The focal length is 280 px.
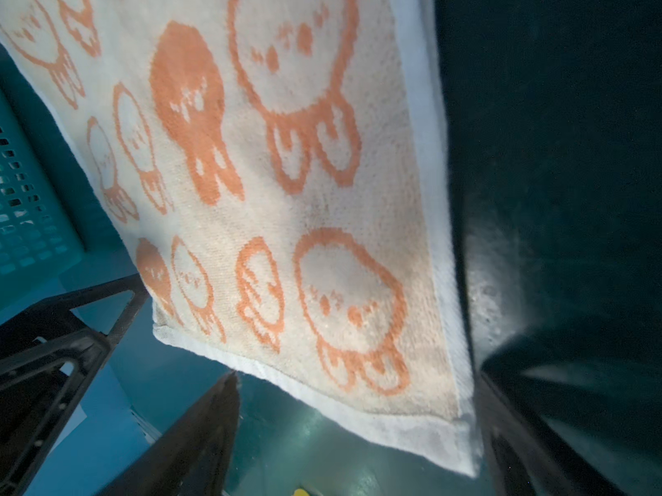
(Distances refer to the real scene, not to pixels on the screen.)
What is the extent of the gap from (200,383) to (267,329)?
187 mm

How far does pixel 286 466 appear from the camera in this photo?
0.238 metres

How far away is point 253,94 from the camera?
9.2cm

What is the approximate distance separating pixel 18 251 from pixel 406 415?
377 millimetres

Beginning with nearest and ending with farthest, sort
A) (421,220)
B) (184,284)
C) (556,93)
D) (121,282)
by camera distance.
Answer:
(556,93), (421,220), (184,284), (121,282)

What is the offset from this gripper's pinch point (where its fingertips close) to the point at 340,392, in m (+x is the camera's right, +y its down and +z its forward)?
(0.000, 0.015, 0.032)

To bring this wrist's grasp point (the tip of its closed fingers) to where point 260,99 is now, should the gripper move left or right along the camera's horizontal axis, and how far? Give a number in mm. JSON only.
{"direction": "left", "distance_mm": 28}

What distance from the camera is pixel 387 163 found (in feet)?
0.246

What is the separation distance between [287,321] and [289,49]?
0.330 feet

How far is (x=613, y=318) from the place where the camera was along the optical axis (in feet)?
0.209

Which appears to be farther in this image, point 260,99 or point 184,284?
point 184,284

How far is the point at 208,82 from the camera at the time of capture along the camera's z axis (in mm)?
102

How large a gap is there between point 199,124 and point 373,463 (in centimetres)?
17.9

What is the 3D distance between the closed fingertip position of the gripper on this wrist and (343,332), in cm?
2.1

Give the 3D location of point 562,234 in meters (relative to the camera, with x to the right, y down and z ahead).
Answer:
(0.056, -0.003, 0.063)

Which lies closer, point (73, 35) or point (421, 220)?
point (421, 220)

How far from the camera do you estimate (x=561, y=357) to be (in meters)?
0.075

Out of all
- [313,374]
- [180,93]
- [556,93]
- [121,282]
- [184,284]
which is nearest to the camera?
[556,93]

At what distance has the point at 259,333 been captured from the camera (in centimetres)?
15.2

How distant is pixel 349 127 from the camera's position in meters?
0.076

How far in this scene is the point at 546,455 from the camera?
0.061 metres

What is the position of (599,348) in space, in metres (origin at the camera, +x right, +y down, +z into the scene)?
(0.069, 0.024, 0.068)

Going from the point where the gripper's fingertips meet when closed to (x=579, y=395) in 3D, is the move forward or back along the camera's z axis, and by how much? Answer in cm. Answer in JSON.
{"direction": "back", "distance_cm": 2.1}

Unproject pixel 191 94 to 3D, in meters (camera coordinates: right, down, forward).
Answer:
(-0.054, -0.056, 0.109)

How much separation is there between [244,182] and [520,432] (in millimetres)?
113

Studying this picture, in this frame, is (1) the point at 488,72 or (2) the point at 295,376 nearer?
(1) the point at 488,72

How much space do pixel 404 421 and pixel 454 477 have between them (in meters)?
0.037
